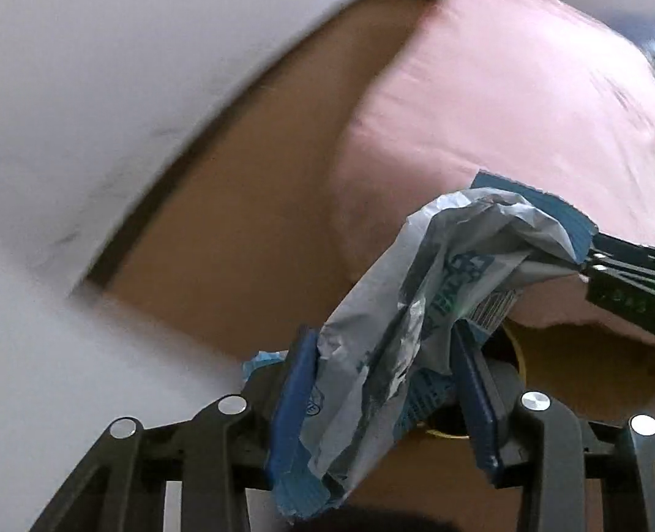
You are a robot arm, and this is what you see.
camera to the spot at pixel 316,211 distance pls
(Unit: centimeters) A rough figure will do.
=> Depth: 105 cm.
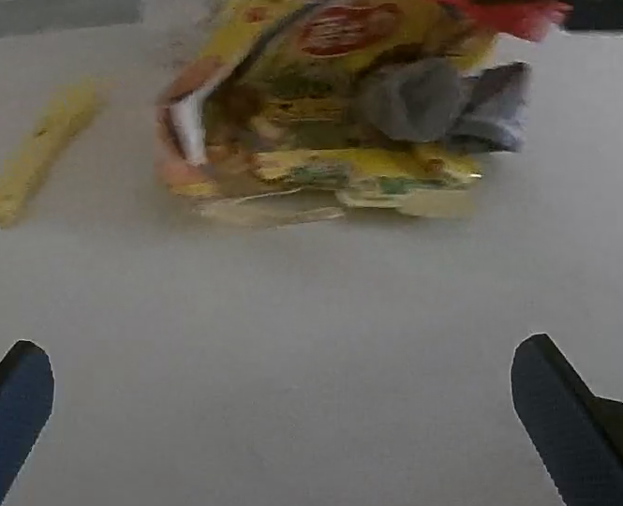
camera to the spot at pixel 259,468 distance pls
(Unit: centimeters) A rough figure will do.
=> Depth: 16 cm.
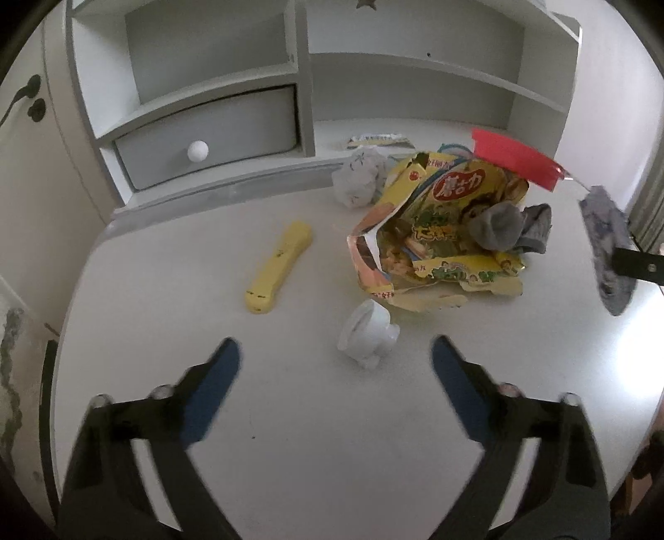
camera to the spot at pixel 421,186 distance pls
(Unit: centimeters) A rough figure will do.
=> Depth: 13 cm.
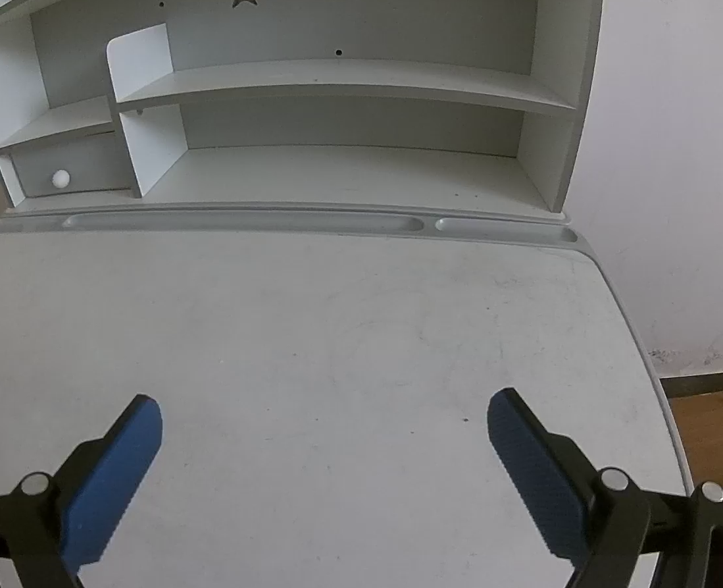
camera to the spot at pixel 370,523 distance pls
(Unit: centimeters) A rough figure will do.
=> Depth: 18 cm.
